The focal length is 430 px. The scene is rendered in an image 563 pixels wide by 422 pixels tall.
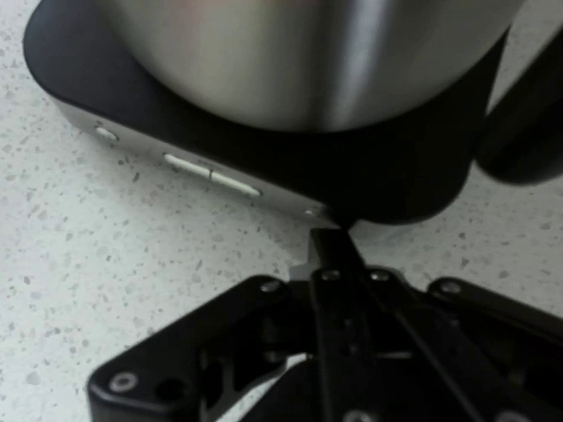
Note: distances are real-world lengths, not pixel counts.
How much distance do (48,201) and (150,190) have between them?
43mm

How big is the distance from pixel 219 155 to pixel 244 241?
4.6 centimetres

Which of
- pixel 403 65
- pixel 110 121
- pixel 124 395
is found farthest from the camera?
pixel 110 121

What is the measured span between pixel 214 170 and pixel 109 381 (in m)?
0.092

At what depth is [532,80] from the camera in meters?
0.080

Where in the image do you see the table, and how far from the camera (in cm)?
[46, 264], 17.1 cm

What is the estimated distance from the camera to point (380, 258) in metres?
0.185

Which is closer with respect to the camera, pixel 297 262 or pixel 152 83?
pixel 152 83

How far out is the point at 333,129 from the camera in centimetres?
14.8

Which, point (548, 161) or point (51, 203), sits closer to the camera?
point (548, 161)

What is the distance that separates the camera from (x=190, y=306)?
172mm

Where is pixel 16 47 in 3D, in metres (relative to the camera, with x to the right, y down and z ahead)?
(-0.125, -0.077, 0.195)

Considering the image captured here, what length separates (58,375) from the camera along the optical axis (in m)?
0.160

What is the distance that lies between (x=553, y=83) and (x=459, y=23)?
4.6 centimetres

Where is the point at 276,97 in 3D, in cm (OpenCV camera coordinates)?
(-0.2, -3.4, 12.8)

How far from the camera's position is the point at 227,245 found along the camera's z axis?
0.592 ft

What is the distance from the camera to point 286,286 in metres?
0.123

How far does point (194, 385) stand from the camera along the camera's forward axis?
0.279 feet
